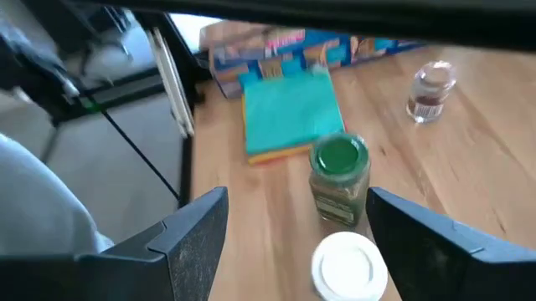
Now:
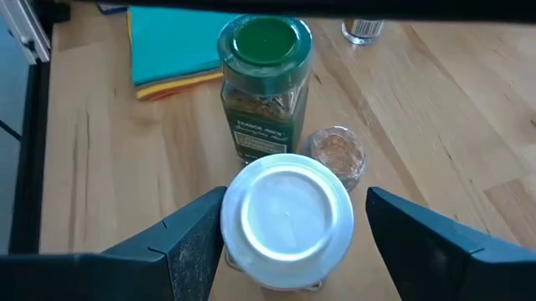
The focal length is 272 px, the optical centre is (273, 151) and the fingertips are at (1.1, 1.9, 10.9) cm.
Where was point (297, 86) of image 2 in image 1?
[360, 180]
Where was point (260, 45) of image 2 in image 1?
[336, 160]
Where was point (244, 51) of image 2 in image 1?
[326, 164]
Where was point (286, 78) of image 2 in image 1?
[351, 180]
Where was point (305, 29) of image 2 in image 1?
[364, 147]
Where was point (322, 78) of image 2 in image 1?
[388, 151]
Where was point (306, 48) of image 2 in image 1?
[365, 158]
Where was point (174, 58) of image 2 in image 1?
[275, 136]
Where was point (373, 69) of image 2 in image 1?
[432, 144]
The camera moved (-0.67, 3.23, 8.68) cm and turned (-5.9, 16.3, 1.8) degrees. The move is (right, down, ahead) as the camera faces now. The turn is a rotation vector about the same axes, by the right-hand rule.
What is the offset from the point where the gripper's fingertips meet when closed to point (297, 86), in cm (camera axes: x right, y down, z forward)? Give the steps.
Match in image 1: (360, 180)
Lens distortion: small
Without the rotation = (360, 180) rotated by (5.9, -16.3, -1.8) degrees = (280, 150)
Shift in y = 150 - 86 = 64 px
Pixels from centre = 150 - 151 = -1 px
Depth = (focal length · move down - pixels from centre · move ahead) / shift = (272 · 3.23 - (-1) · 8.68) / 64 = (878.56 - (-8.68)) / 64 = 887.24 / 64 = 13.9 cm
Right of the camera = (x - centre x) · depth / focal length = (297 - 273) · 13.9 / 272 = 1.2 cm
Down from the camera = (y - centre y) · depth / focal length = (86 - 151) · 13.9 / 272 = -3.3 cm
Offset = (right, down, depth) - fingertips = (1.2, -3.3, 13.9) - (1.1, 1.9, 10.9) = (0.1, -5.2, 3.0) cm
Between the fingers? no
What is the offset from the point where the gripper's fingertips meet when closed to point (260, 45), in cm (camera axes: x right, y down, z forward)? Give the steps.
Match in image 1: (336, 160)
Lens distortion: small
Without the rotation = (336, 160) rotated by (5.9, -16.3, -1.8) degrees = (257, 131)
Shift in y = 131 - 45 = 86 px
Pixels from centre = 131 - 151 = -20 px
Depth = (focal length · move down - pixels from centre · move ahead) / shift = (272 · 3.23 - (-20) · 8.68) / 86 = (878.56 - (-173.6)) / 86 = 1052.16 / 86 = 12.2 cm
Right of the camera = (x - centre x) · depth / focal length = (260 - 273) · 12.2 / 272 = -0.6 cm
Down from the camera = (y - centre y) · depth / focal length = (45 - 151) · 12.2 / 272 = -4.8 cm
Offset = (right, down, depth) - fingertips = (-0.6, -4.8, 12.2) - (1.1, 1.9, 10.9) = (-1.7, -6.7, 1.3) cm
Between the fingers? no
